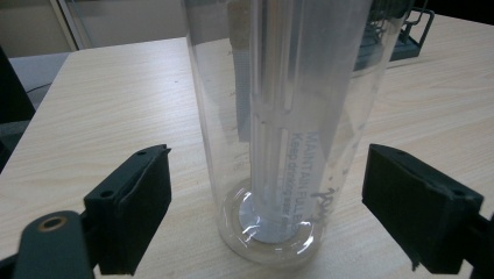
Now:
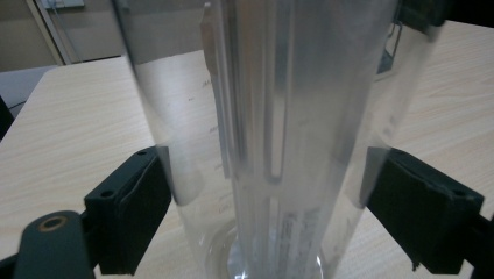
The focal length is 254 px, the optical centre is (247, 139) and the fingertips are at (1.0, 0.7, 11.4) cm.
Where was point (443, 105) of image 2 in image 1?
[443, 95]
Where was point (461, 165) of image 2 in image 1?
[453, 147]
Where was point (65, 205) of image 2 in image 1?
[97, 165]
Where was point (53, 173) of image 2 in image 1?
[83, 139]
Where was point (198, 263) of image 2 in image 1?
[214, 212]
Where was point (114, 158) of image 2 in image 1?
[138, 129]
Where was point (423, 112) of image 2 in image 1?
[423, 101]
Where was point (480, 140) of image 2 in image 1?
[474, 126]
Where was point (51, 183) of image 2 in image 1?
[83, 147]
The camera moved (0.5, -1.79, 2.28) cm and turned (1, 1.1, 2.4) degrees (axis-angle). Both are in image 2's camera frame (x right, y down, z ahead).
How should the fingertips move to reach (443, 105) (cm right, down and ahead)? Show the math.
Same point in image 1: (443, 95)
Lens distortion: small
Without the rotation = (443, 95) rotated by (-1, -1.1, -2.4) degrees = (433, 92)
Disparity in y = 92 - 105 = -13 px
Pixels from centre = 92 - 139 = -47 px
Depth = (focal length * move down - pixels from centre * move ahead) / disparity = (254 * (-1.79) - (-47) * 2.28) / (-13) = (-454.66 - (-107.16)) / (-13) = -347.5 / (-13) = 26.7 cm
Right of the camera ~ 20.9 cm
Down from the camera ~ -3.7 cm
From the fingertips = (right, down, depth) - fingertips = (20.9, -3.7, 26.7) - (1.0, 0.7, 11.4) = (19.9, -4.4, 15.3) cm
Between the fingers? no
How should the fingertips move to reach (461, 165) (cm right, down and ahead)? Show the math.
Same point in image 1: (453, 147)
Lens distortion: small
Without the rotation = (453, 147) rotated by (-1, -1.1, -2.4) degrees = (445, 143)
Disparity in y = 143 - 165 = -22 px
Pixels from centre = 143 - 139 = 4 px
Depth = (focal length * move down - pixels from centre * move ahead) / disparity = (254 * (-1.79) - 4 * 2.28) / (-22) = (-454.66 - 9.12) / (-22) = -463.78 / (-22) = 21.1 cm
Right of the camera ~ 18.1 cm
Down from the camera ~ 2.2 cm
From the fingertips = (right, down, depth) - fingertips = (18.1, 2.2, 21.1) - (1.0, 0.7, 11.4) = (17.1, 1.5, 9.7) cm
Between the fingers? no
